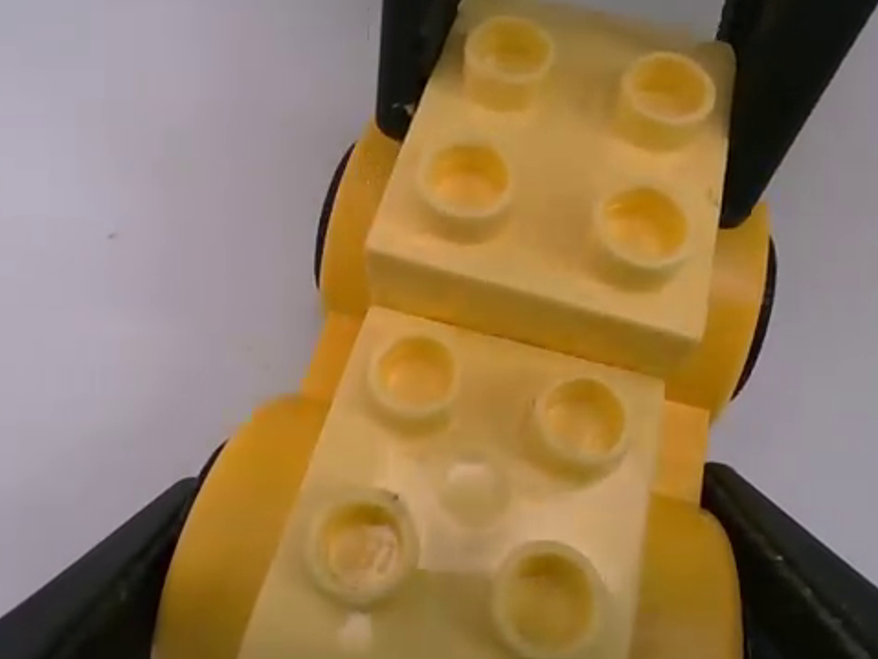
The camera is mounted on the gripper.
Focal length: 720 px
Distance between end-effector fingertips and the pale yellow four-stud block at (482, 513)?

0.036 m.

